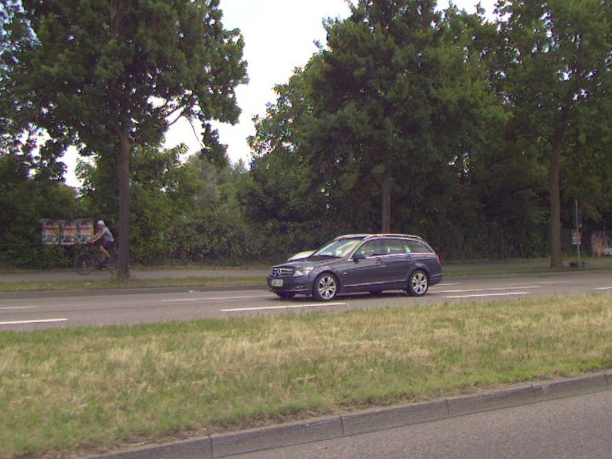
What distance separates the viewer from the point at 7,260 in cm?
2238

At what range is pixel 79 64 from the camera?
1708 centimetres

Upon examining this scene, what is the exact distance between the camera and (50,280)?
1804 centimetres

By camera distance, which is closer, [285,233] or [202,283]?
[202,283]

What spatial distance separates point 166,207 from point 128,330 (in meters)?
18.6

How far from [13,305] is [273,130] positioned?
2237cm

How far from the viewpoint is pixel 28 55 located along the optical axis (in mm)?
17100

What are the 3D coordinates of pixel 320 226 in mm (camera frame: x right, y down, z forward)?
(599, -123, 30263)

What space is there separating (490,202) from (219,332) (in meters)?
38.5

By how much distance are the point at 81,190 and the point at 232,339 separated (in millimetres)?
20284

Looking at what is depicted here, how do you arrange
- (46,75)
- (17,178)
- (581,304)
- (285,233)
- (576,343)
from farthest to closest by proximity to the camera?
1. (285,233)
2. (17,178)
3. (46,75)
4. (581,304)
5. (576,343)

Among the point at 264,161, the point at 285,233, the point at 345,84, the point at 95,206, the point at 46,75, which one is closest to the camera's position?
the point at 46,75

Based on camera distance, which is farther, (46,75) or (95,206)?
(95,206)

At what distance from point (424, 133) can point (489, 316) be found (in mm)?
15669

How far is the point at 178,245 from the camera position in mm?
26302

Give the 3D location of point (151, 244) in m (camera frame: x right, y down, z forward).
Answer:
(-5.85, 0.54, 25.33)

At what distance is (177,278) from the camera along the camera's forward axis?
19530 mm

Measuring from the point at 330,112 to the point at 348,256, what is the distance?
27.3ft

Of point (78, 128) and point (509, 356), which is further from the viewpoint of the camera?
point (78, 128)

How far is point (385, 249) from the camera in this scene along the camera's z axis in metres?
16.4

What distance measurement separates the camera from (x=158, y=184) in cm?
2749

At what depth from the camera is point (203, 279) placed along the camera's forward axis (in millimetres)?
19802

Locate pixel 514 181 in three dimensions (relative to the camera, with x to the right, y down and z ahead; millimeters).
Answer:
(11283, -2531, 38139)
